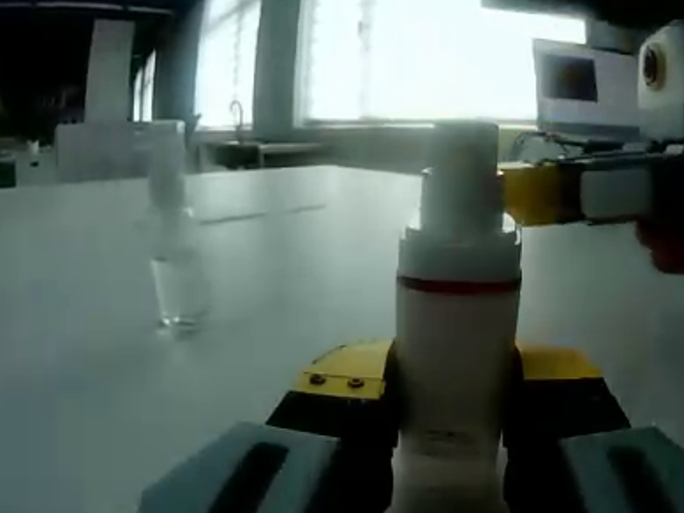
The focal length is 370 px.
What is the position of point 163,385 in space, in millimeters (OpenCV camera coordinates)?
(-92, 66, 163)

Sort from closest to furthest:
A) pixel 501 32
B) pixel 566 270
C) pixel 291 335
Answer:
1. pixel 291 335
2. pixel 566 270
3. pixel 501 32

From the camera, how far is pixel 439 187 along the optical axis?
0.085 metres

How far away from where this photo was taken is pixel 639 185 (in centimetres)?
12.5

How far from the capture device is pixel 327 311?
0.834 feet

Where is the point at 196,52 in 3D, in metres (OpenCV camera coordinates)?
(-1.821, -2.192, 3.598)

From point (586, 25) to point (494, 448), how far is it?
1.129m

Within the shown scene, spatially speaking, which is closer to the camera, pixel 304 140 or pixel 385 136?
pixel 385 136

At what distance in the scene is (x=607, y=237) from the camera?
0.387 meters

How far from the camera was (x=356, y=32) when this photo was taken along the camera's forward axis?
5.674ft

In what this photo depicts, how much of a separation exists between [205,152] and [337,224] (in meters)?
2.274

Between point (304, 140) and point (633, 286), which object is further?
point (304, 140)

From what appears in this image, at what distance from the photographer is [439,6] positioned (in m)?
1.299

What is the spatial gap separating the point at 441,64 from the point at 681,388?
1.560m

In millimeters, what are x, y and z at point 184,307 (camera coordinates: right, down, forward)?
(-101, 35, 220)

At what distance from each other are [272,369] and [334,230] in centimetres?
32.0

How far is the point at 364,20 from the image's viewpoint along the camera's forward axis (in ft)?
5.432

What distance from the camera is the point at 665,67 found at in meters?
0.114

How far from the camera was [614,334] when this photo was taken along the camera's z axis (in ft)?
0.584

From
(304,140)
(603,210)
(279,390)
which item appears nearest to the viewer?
(603,210)

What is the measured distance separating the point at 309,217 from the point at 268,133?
7.123 feet

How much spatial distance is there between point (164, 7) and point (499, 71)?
14.104 feet

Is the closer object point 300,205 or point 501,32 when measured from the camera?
point 300,205
